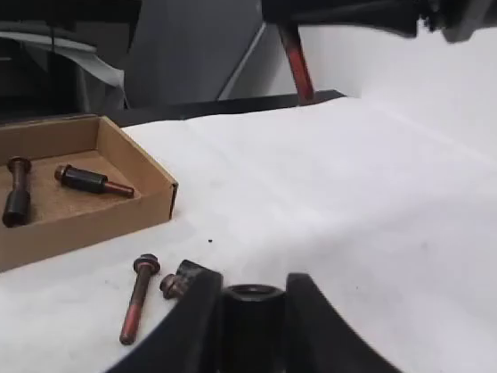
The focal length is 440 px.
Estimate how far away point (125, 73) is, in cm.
119.7
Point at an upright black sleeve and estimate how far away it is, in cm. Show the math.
Pixel: (251, 347)
Endpoints: (220, 351), (282, 352)
Apparent span = √((282 − 220)² + (352 − 351)²) = 62 px
Real span ≈ 1.5 cm
Distance = focal length × real span ÷ apparent span = 440 × 1.5 ÷ 62 = 10.6 cm
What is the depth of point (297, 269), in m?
0.38
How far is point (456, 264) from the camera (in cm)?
42.3
